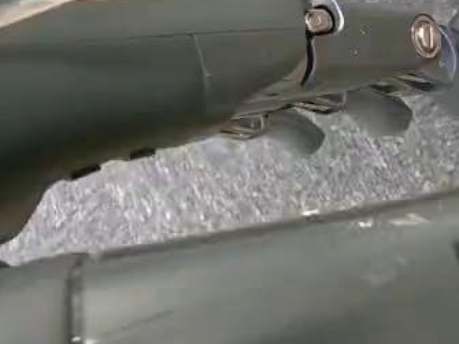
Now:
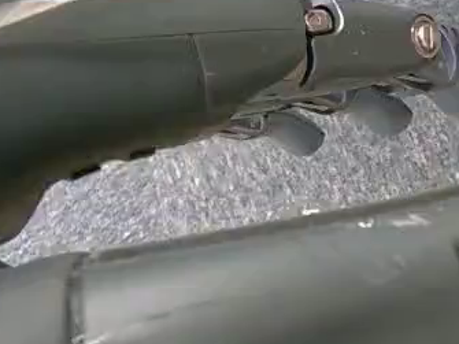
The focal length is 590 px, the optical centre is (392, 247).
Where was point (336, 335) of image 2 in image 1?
moved
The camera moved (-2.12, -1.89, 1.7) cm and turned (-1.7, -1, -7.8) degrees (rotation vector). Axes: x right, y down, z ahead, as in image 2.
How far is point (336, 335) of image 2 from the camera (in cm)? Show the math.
Same point in image 1: it moved, so can't triangulate
Depth by eye ≈ 6.5 cm
